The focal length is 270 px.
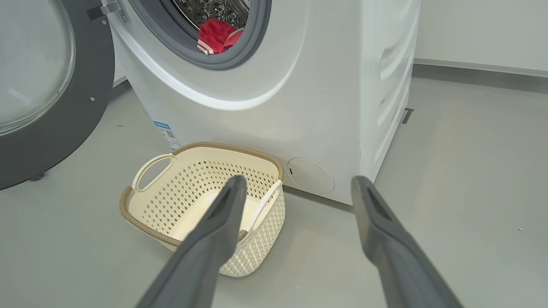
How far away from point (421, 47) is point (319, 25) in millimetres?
652

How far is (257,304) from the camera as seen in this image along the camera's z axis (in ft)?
1.521

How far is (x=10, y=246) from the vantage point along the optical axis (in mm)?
692

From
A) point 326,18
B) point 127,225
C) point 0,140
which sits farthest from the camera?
point 127,225

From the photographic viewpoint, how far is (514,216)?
49.4 centimetres

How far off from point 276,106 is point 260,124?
0.065m

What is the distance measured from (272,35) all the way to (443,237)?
0.476m

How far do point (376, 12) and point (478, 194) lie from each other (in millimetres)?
449

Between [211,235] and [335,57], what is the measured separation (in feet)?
1.134

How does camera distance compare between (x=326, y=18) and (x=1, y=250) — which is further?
(x=1, y=250)

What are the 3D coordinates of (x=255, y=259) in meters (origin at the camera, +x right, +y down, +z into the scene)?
(-0.033, 0.189, 0.474)

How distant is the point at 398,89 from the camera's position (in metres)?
0.629

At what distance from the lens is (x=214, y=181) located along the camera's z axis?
0.672m

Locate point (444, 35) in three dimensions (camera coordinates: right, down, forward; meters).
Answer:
(0.501, -0.349, 0.799)

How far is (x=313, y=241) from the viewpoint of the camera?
0.542 metres

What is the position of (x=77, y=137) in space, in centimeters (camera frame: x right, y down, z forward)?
(-36.0, -2.9, 51.5)

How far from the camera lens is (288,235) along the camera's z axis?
567mm

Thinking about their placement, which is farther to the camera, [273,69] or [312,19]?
[273,69]

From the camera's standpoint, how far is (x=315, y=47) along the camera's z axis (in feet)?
1.248

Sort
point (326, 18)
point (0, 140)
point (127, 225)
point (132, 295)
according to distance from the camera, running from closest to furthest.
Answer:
point (326, 18) → point (0, 140) → point (132, 295) → point (127, 225)

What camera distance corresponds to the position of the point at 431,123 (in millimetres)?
761

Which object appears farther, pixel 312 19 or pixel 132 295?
pixel 132 295

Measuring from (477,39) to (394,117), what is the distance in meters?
0.376
